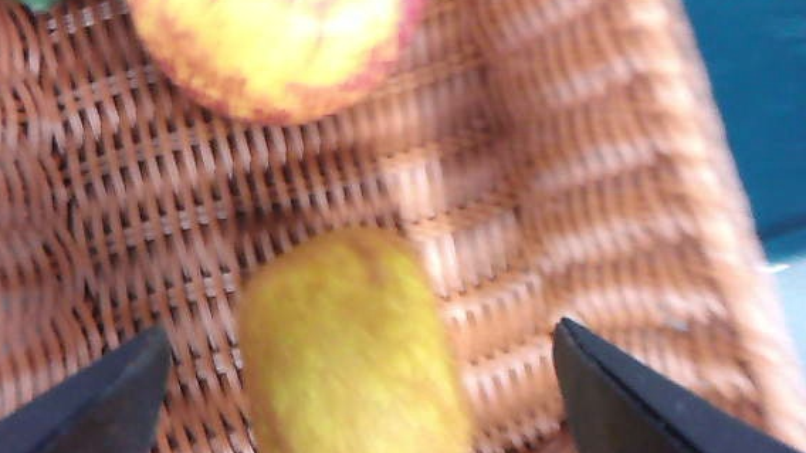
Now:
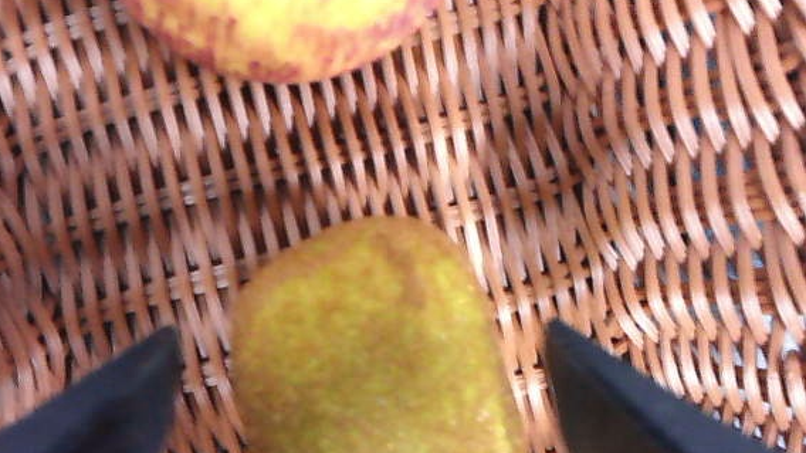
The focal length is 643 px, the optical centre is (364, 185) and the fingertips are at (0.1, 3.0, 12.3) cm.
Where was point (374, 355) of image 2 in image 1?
[348, 324]
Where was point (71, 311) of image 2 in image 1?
[108, 310]
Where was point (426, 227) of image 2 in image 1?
[390, 234]
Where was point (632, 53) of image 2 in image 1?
[549, 101]
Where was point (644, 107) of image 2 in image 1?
[561, 142]
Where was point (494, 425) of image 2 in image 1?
[442, 381]
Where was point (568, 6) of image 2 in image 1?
[501, 65]
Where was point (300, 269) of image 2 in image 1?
[291, 262]
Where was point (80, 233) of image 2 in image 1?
[116, 248]
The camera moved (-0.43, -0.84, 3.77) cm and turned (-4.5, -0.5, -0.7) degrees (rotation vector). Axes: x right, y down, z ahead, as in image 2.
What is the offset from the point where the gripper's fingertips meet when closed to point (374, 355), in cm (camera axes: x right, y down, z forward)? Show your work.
Match in image 1: (348, 324)
Lens distortion: small
Without the rotation = (348, 324) rotated by (4.5, 0.5, 0.7) degrees = (352, 272)
Disparity in y = 272 - 355 = -83 px
Pixels from centre = 272 - 185 = 87 px
Depth = (focal length * move down - pixels from centre * move ahead) / disparity = (643 * (-0.84) - 87 * 3.77) / (-83) = (-540.12 - 327.99) / (-83) = -868.11 / (-83) = 10.5 cm
Right of the camera = (x - centre x) * depth / focal length = (374 - 364) * 10.5 / 643 = 0.2 cm
Down from the camera = (y - centre y) * depth / focal length = (355 - 185) * 10.5 / 643 = 2.8 cm
Offset = (right, down, depth) - fingertips = (0.2, 2.8, 10.5) - (0.1, 3.0, 12.3) = (0.1, -0.2, -1.8) cm
Between the fingers? yes
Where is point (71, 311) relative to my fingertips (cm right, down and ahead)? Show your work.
Match in image 1: (108, 310)
Lens distortion: small
Without the rotation = (108, 310) rotated by (4.5, 0.5, 0.7) degrees = (116, 255)
Disparity in y = 255 - 311 = -56 px
Pixels from centre = 255 - 185 = 70 px
Depth = (focal length * move down - pixels from centre * move ahead) / disparity = (643 * (-0.84) - 70 * 3.77) / (-56) = (-540.12 - 263.9) / (-56) = -804.02 / (-56) = 14.4 cm
Right of the camera = (x - centre x) * depth / focal length = (71 - 364) * 14.4 / 643 = -6.6 cm
Down from the camera = (y - centre y) * depth / focal length = (311 - 185) * 14.4 / 643 = 2.8 cm
Offset = (right, down, depth) - fingertips = (-6.6, 2.8, 14.4) - (0.1, 3.0, 12.3) = (-6.7, -0.2, 2.1) cm
Between the fingers? no
